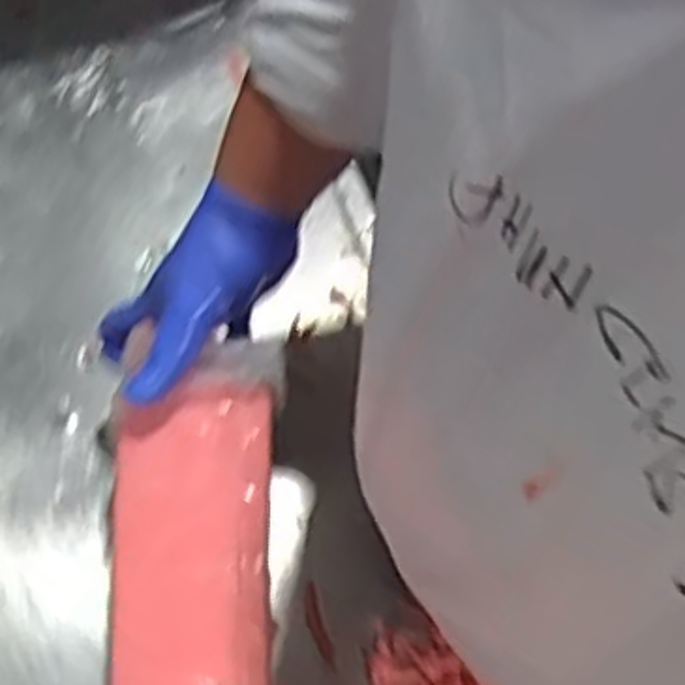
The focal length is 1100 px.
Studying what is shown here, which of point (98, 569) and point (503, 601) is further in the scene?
point (98, 569)

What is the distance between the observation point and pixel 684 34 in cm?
24.2

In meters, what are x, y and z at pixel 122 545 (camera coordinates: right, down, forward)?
(-0.120, 0.111, 0.588)

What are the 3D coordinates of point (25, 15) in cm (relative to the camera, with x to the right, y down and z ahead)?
(-26.6, -27.3, 92.2)

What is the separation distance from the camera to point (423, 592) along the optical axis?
1.572 feet

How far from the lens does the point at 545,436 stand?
1.114 feet

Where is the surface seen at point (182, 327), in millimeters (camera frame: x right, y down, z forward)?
(-87, -8, 597)

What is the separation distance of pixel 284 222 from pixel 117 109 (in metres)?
0.30

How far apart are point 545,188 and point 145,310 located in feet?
1.21

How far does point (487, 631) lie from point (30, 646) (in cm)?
33.1

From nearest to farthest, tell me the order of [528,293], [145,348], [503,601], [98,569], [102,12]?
[528,293] < [503,601] < [145,348] < [98,569] < [102,12]

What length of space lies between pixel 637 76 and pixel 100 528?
51.3 centimetres

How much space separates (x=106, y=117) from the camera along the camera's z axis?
33.59 inches

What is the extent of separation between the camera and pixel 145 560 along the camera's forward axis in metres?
0.58

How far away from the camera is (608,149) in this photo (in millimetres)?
274

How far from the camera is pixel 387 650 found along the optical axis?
653mm

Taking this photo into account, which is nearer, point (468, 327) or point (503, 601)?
point (468, 327)

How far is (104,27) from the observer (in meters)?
0.90

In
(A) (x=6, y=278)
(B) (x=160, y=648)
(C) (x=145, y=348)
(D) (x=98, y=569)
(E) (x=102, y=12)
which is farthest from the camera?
(E) (x=102, y=12)

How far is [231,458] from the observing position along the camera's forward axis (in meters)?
0.60

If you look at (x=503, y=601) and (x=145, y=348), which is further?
(x=145, y=348)

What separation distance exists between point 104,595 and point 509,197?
17.77 inches

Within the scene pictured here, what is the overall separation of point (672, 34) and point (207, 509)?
0.40m
